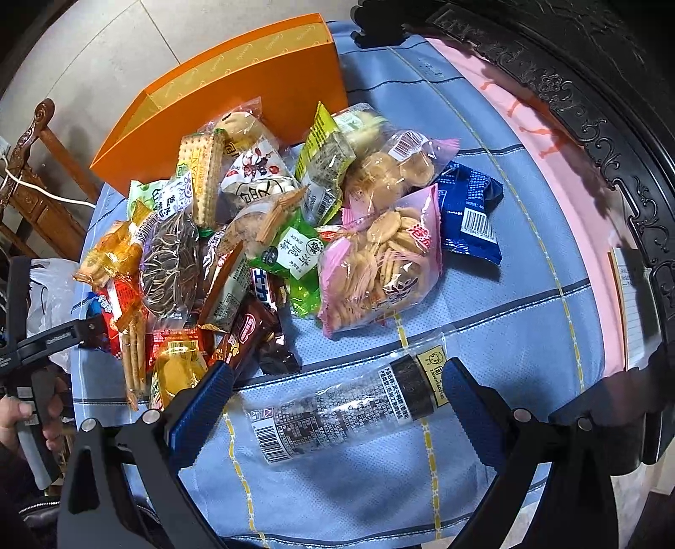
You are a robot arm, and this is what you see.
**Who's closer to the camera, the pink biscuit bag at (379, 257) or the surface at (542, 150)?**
The pink biscuit bag at (379, 257).

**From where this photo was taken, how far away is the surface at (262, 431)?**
15.7 cm.

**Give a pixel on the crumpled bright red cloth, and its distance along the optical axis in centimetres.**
Crumpled bright red cloth not found.

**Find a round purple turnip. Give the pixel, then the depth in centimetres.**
No round purple turnip visible.

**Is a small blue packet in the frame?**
Yep.

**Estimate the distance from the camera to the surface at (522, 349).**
16.3 cm.

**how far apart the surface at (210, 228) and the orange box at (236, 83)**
13.8 cm.

